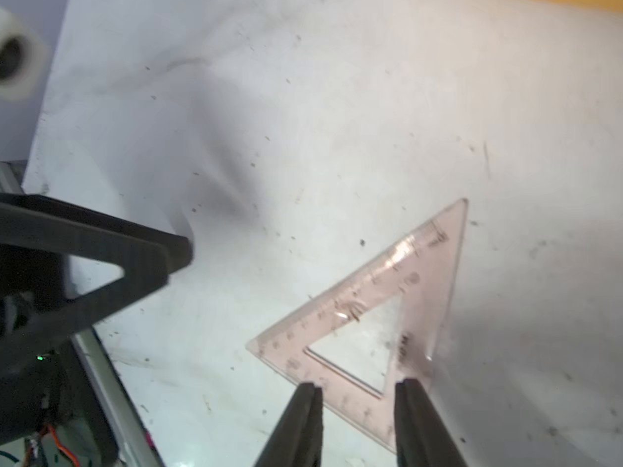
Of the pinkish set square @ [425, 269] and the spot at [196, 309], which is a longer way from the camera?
spot at [196, 309]

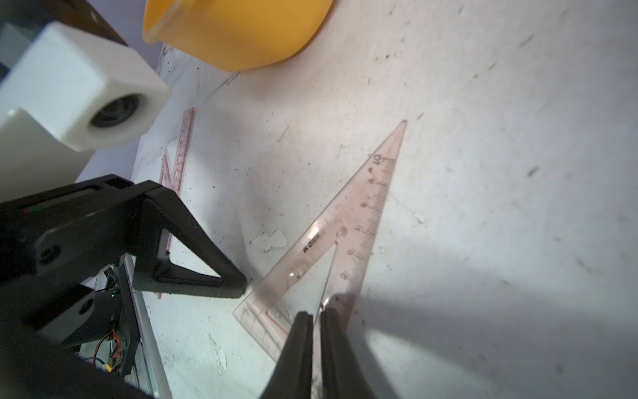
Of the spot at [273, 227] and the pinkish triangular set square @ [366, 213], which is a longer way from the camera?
spot at [273, 227]

